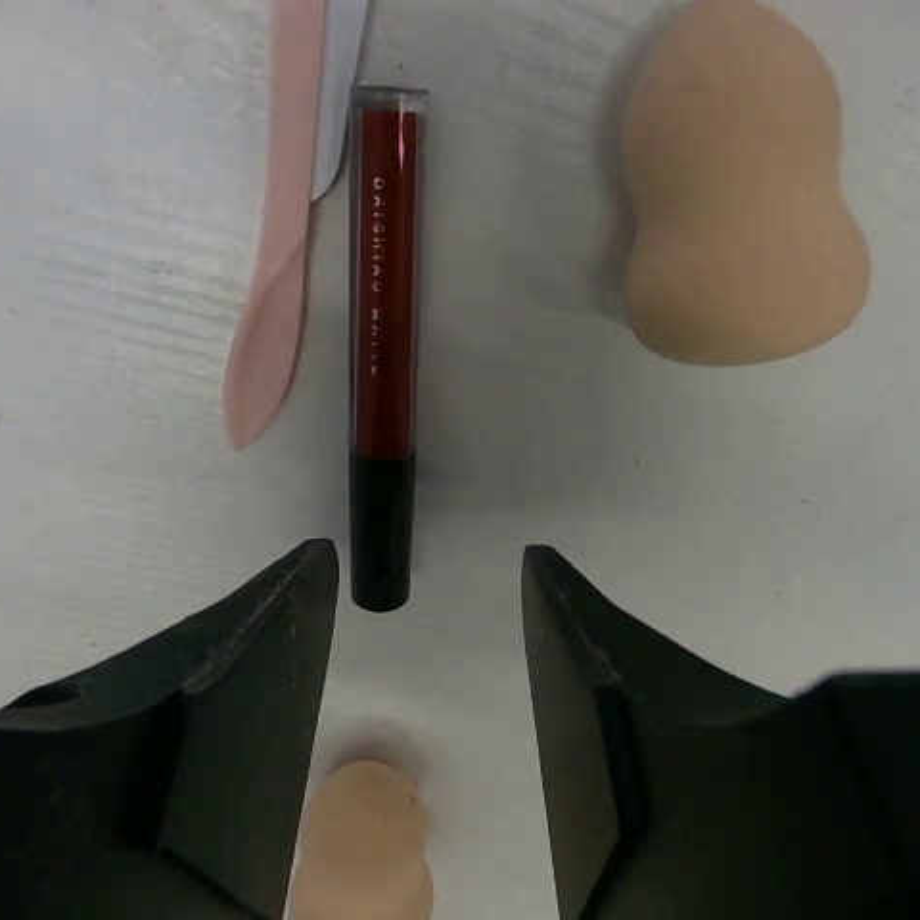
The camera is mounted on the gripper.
In the wrist camera's frame, what's the left/right, up/down and forward/back translation from the sponge at (736, 183) to the pink stick at (278, 250)?
=> 7.3 centimetres left; 0.2 centimetres down; 2.8 centimetres forward
Is the dark red stick at (382, 347) to the left or right of the sponge in the image?
=> Left
Judging by the image, which way, down or up, should the dark red stick at (382, 347) go to reach the sponge?
=> Up
